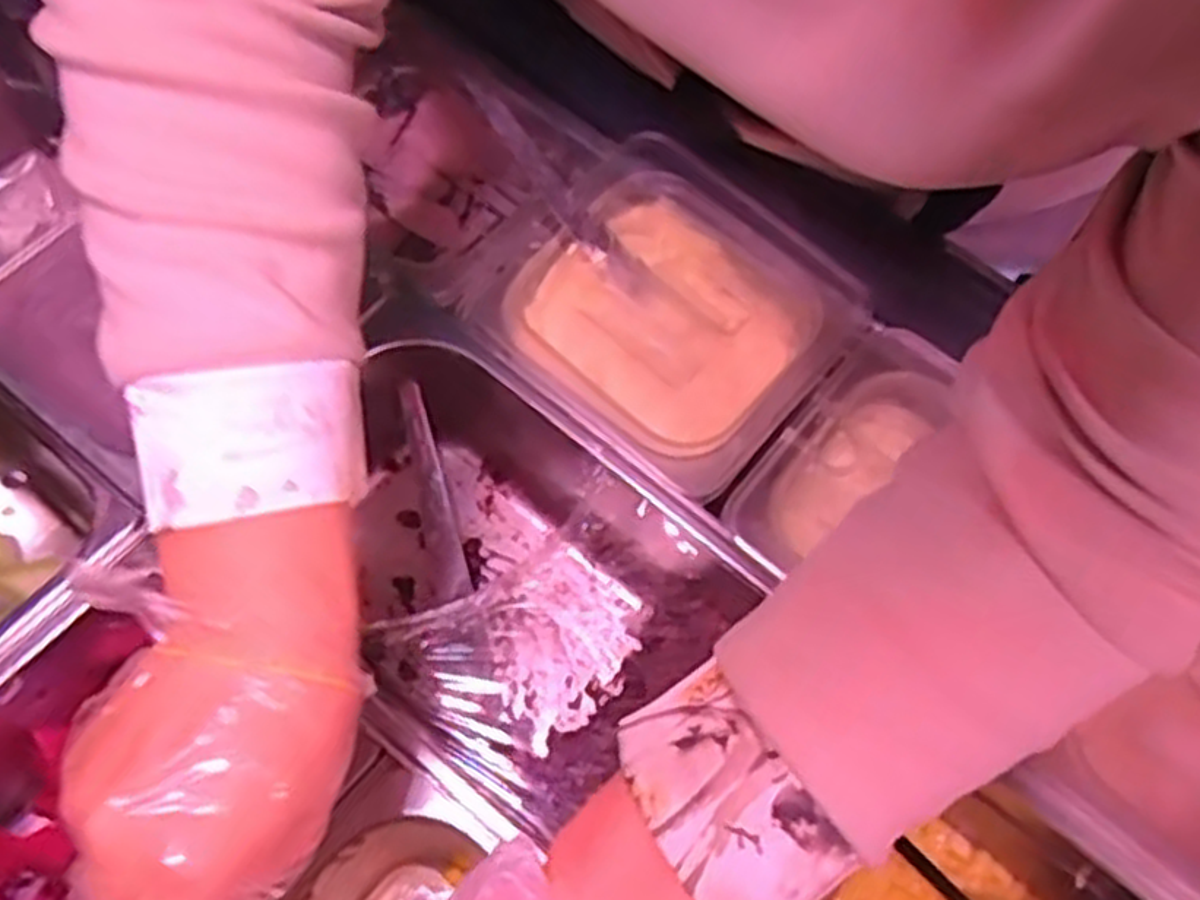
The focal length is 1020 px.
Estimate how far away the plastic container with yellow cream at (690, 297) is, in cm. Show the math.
Edges: (503, 226), (761, 445)
Physical size ~ 19.2 cm
Apparent size = sqrt((761 - 503)**2 + (445 - 226)**2) = 338 px
Depth = focal length * physical size / apparent size = 1020 * 19.2 / 338 = 57.9 cm
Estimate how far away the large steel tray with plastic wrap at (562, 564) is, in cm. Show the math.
Edges: (370, 358), (719, 639)
Physical size ~ 23.9 cm
Apparent size = sqrt((719 - 370)**2 + (639 - 358)**2) = 448 px
Depth = focal length * physical size / apparent size = 1020 * 23.9 / 448 = 54.4 cm
